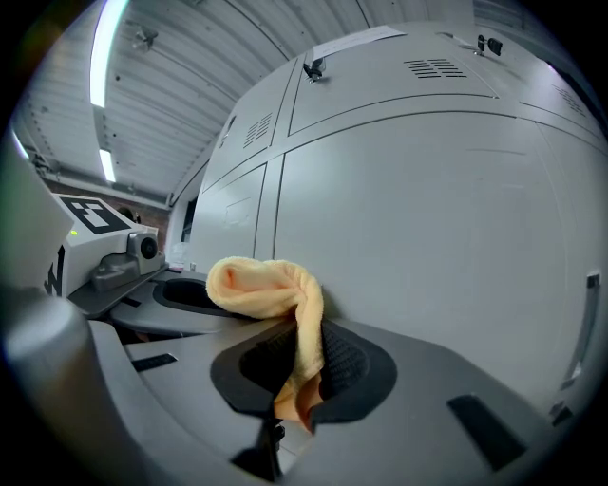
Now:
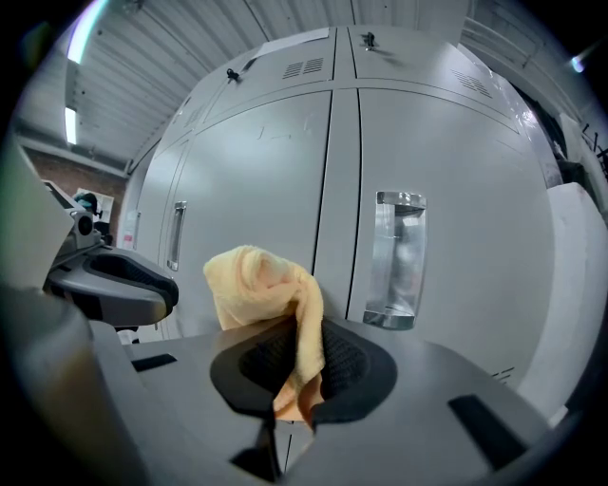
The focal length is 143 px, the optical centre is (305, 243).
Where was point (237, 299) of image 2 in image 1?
moved
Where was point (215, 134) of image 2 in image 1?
[345, 151]
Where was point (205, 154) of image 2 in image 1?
[342, 188]
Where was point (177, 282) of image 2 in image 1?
hidden
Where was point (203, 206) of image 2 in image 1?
[391, 307]
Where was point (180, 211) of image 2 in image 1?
hidden
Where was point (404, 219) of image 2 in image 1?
moved
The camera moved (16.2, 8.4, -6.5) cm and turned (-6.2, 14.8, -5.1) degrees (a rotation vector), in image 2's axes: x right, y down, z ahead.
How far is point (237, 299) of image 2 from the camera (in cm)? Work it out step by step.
In image 1: it moved, so can't triangulate
Estimated depth ≈ 8.8 cm
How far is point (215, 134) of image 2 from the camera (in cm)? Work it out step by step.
In image 1: (345, 151)
Lens distortion: too large to triangulate
Estimated depth ≈ 17.7 cm
